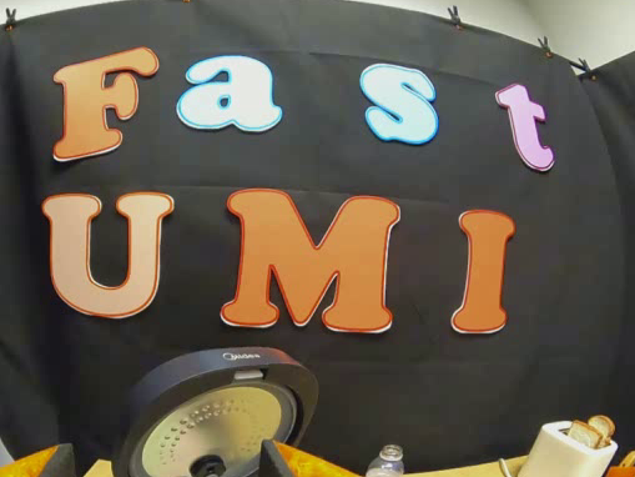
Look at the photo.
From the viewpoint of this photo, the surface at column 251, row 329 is 77.8 cm away.
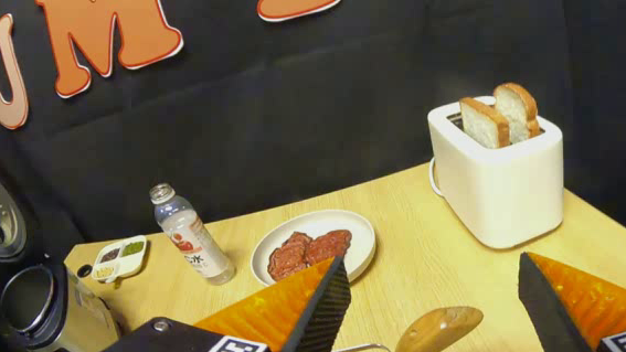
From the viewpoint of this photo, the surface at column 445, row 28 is 59.1 cm away.
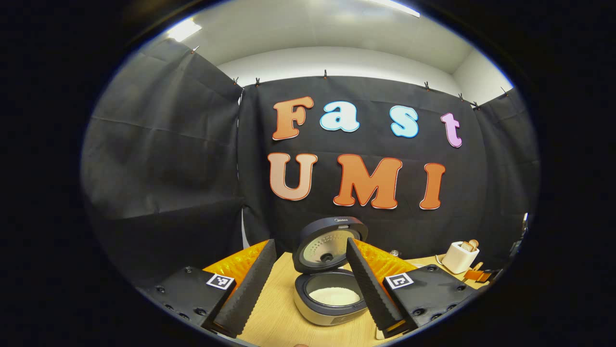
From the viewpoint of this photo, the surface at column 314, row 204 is 84.8 cm away.
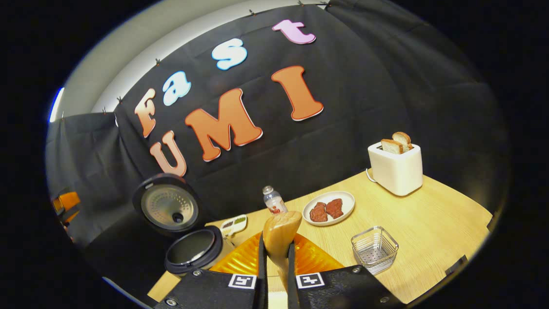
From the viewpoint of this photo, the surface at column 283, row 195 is 80.4 cm away.
